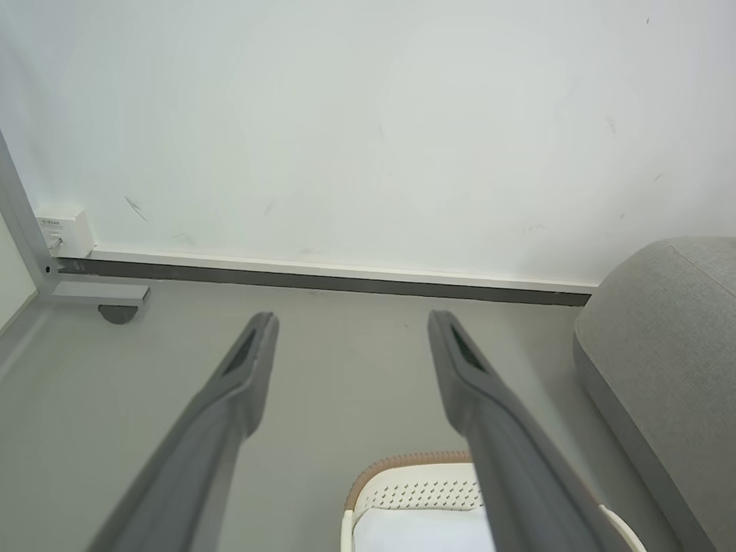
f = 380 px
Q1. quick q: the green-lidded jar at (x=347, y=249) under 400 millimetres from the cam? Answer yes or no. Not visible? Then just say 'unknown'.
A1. unknown

Q2. Does this frame include the basket? Answer yes or no.
A2. yes

Q3. Point (x=543, y=251) — depth? No need to be exact. Don't use digits.
A3. eight hundred ninety-one millimetres

Q4. Estimate the camera's range to the dark skirting strip at (x=313, y=280). No need to be exact. Don't use digits. Not visible? Then just say 'unknown'.
A4. eight hundred seventy-four millimetres

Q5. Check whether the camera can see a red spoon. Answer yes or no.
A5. no

